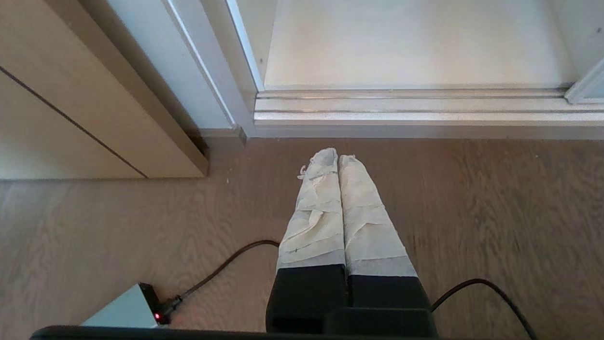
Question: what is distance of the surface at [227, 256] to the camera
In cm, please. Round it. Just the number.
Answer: 72

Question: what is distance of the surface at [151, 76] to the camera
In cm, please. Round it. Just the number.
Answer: 62

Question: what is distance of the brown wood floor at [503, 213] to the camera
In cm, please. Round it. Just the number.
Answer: 71

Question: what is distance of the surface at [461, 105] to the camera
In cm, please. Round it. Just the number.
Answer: 76

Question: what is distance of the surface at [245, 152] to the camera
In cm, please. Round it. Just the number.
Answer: 84

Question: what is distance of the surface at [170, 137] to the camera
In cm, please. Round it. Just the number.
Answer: 62

